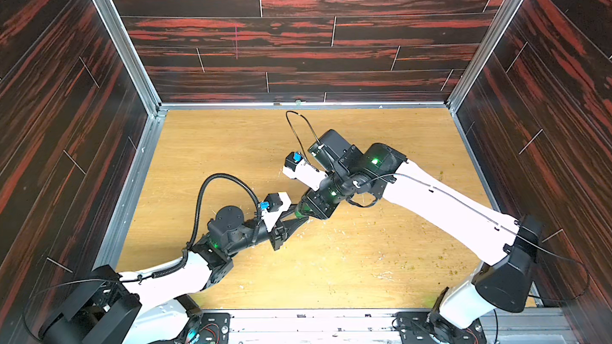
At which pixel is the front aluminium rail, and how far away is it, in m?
(257, 336), 0.749 m
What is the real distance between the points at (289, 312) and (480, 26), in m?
1.016
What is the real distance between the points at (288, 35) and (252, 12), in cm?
13.3
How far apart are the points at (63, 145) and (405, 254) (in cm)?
93.9
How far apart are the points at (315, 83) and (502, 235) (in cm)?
84.2
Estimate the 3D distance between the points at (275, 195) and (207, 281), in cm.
21.3
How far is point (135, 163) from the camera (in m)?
1.118
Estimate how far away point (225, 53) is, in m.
1.059
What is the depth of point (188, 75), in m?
1.146
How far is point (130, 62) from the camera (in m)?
1.056
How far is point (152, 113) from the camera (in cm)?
124.9
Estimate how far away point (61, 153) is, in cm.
76.9
